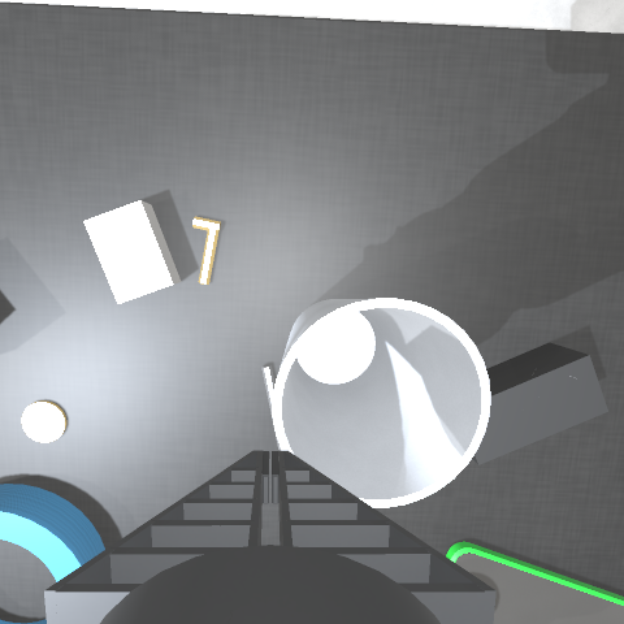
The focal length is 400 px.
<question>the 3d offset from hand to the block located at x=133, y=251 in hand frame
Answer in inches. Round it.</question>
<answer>Head 3 in to the left, 3 in up and 3 in forward.</answer>
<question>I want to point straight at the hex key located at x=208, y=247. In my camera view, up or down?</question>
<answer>Shift up, then it points at the hex key located at x=208, y=247.</answer>
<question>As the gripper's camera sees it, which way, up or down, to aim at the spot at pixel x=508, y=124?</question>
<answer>Nudge it up.</answer>
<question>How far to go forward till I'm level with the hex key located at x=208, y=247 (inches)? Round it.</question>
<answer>4 in in the pointing direction.</answer>
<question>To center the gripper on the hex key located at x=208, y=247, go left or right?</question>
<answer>Left, as far as I can tell.</answer>
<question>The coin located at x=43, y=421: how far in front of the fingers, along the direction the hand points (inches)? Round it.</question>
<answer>4 in ahead.</answer>
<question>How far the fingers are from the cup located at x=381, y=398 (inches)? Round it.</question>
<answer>roughly 3 in</answer>
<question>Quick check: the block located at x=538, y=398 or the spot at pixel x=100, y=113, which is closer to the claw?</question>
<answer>Closer one's the block located at x=538, y=398.</answer>
